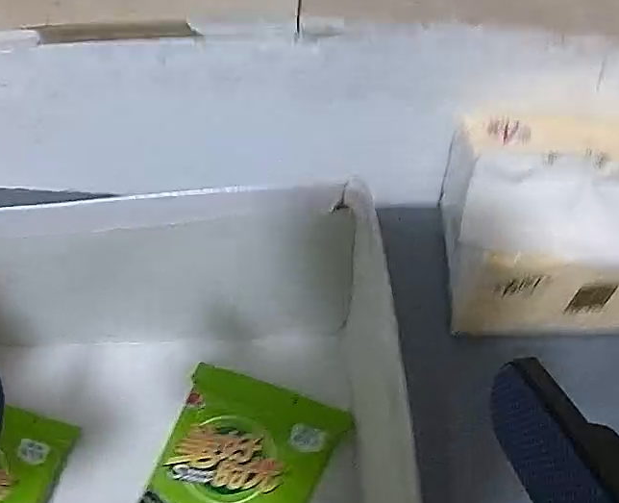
- What is the depth value of the tissue pack located at (570, 243)? Give it in millimetres. No need to be exact. Spell it out.
- Two hundred forty-two millimetres
- How far apart are point (540, 223) and the tissue pack located at (570, 243) in real space, point to point? Give it in millimetres. No need to be exact. Spell it out.
- Seventeen millimetres
- please estimate depth for point (484, 255)
Give it in millimetres. No need to be exact. Spell it out.
- Two hundred fifty-three millimetres
- Find the difference in distance from the camera, point (44, 112) versus point (504, 245). Give it in millimetres. No need to be exact. Spell it out.
- Sixty-six millimetres
